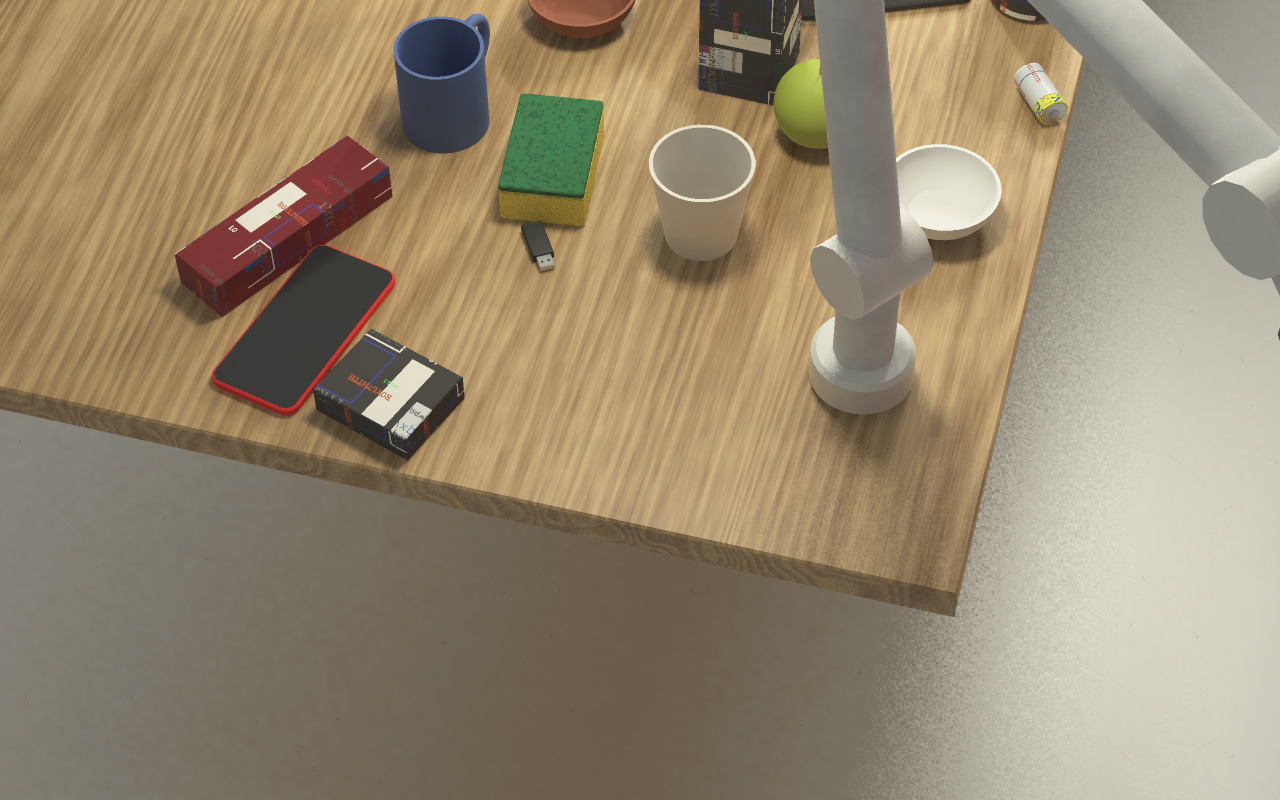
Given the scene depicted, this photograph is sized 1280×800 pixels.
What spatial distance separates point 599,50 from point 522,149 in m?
0.171

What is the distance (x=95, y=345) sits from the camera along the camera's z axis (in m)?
2.018

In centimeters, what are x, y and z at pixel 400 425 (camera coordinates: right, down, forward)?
(-17.9, 1.9, 193.2)

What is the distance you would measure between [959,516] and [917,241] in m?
0.207

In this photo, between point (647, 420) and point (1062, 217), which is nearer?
point (647, 420)

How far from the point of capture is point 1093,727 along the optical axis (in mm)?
2513

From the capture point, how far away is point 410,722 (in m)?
2.523

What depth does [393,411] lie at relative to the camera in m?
1.941

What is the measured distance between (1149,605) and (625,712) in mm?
540

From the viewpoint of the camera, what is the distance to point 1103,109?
9.954ft

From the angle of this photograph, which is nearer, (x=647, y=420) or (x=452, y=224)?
(x=647, y=420)

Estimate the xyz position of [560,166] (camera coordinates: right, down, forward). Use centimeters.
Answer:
(-6.4, -18.8, 207.9)

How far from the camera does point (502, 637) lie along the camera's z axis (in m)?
2.583

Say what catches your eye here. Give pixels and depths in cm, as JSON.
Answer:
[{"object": "plug", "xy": [538, 245], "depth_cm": 206.8}, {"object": "mug", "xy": [443, 82], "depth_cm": 208.0}]

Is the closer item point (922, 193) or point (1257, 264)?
point (1257, 264)

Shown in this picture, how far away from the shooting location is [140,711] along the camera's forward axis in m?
2.533

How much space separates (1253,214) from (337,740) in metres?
1.345

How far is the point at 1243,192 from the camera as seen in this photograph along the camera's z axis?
1.398 metres
